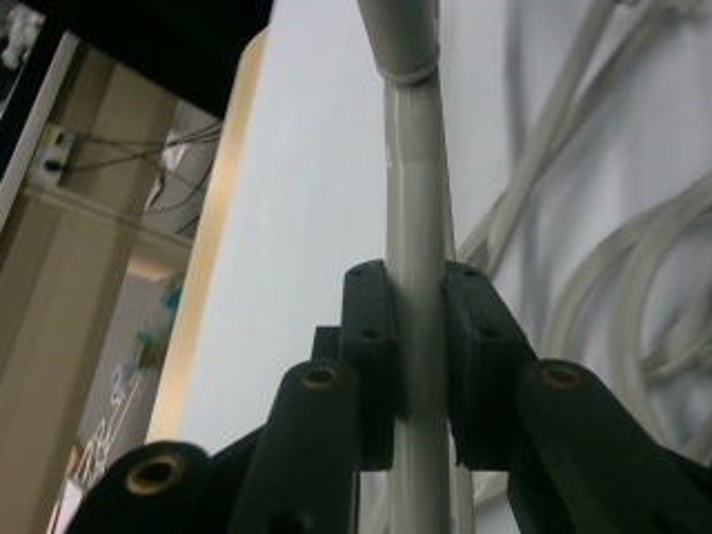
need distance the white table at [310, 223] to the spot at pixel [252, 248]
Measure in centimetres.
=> Somewhere around 7.2 cm.
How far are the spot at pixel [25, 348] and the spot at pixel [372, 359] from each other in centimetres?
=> It's about 161.1 cm.
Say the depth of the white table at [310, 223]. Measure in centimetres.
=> That's 35.6 cm.
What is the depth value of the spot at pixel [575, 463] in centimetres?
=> About 5.3 cm.
